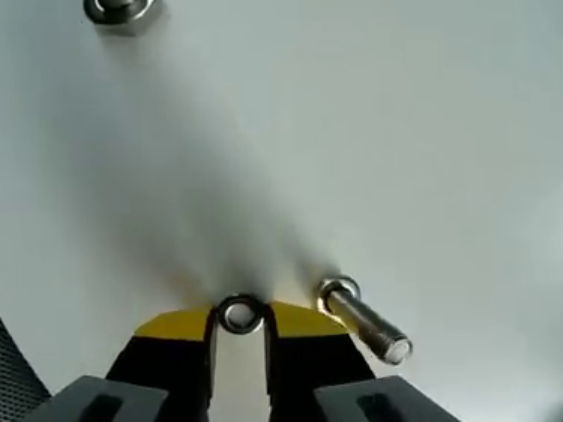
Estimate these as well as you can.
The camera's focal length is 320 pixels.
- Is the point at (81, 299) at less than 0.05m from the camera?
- No.
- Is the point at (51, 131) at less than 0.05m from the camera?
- No.
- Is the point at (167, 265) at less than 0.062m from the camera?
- No.
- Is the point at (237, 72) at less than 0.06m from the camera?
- No.
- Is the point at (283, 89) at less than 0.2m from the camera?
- Yes.
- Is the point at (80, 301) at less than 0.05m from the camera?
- No.
